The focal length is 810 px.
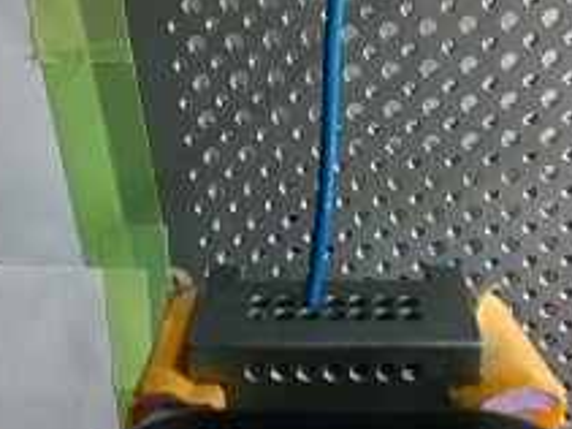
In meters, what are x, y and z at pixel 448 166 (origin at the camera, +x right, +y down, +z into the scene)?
(0.087, -0.025, 0.432)

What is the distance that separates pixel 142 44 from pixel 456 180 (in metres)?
0.18

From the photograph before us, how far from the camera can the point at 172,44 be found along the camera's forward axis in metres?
0.43

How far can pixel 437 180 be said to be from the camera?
0.44 meters

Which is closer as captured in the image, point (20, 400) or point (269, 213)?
point (269, 213)

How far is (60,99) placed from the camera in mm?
446

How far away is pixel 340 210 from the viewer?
0.45 m

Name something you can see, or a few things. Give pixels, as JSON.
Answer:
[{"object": "grey connector", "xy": [334, 335]}, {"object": "blue cable", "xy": [332, 109]}]

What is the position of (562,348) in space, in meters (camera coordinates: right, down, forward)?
(0.158, 0.077, 0.461)

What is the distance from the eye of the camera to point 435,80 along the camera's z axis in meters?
0.42

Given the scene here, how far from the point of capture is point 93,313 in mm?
493

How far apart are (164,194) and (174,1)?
0.10m

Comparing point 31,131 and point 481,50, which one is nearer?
point 481,50

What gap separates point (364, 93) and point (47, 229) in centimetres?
19.9

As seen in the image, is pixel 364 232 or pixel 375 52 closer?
pixel 375 52

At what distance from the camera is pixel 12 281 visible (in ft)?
1.62

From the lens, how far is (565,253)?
0.44m

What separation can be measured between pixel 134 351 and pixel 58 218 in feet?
0.30
